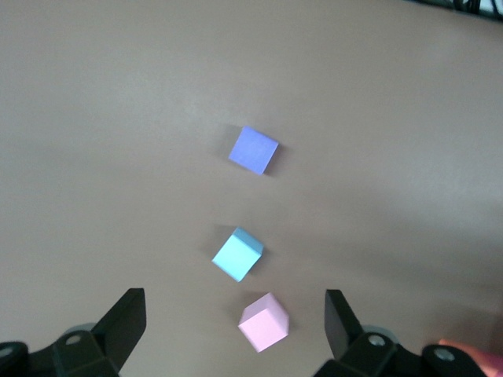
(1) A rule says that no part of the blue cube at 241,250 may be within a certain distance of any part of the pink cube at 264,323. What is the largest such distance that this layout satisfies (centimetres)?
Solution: 6.2
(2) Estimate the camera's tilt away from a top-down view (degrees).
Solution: 9
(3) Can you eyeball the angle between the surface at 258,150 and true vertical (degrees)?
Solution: 89
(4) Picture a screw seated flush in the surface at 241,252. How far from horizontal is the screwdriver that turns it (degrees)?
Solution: 88
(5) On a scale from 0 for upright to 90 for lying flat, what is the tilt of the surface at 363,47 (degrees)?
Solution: 90
